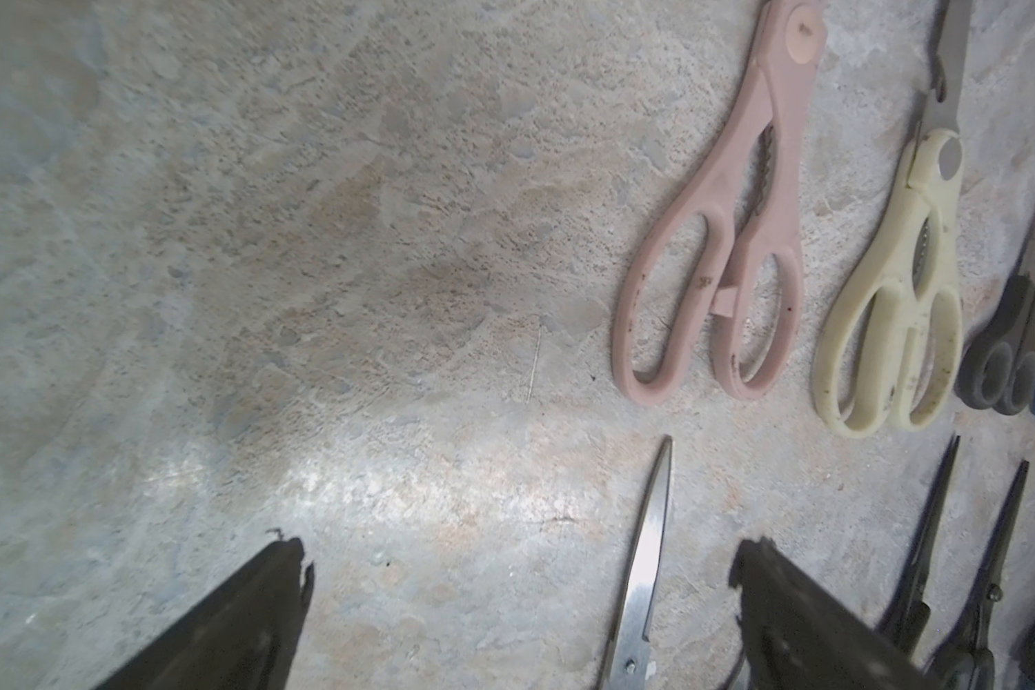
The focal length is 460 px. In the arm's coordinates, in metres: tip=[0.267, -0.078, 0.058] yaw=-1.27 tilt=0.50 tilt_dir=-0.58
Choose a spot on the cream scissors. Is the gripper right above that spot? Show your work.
Cream scissors: pixel (901, 283)
Going straight down, the gripper lands at: (462, 452)
Offset right in the image: about 0.176 m
Offset up in the image: about 0.040 m
Image right, in the arm's axes = (cos(yaw), sin(yaw)) = (cos(-1.27), sin(-1.27)) = (0.296, -0.955)
Image up, in the arm's axes = (-sin(yaw), cos(yaw)) = (0.955, 0.296)
Move = offset right * image right + offset up * image up = 0.176 * (0.296, -0.955) + 0.040 * (0.955, 0.296) = (0.090, -0.156) m
Target = tip + move = (0.267, -0.078) + (0.090, -0.156) = (0.357, -0.234) m
Distance to move = sqrt(0.090^2 + (-0.156)^2) = 0.180 m
Lined up (within 0.02 m)? 0.180 >= 0.02, so no
